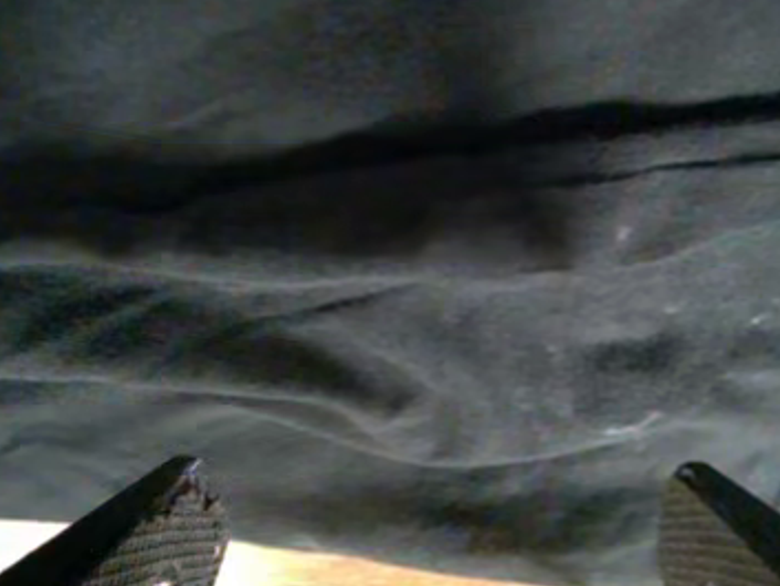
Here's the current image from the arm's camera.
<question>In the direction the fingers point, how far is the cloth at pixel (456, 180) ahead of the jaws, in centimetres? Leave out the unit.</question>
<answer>3.5</answer>
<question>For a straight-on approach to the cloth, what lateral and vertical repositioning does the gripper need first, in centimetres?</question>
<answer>0.3 right, 3.2 up</answer>
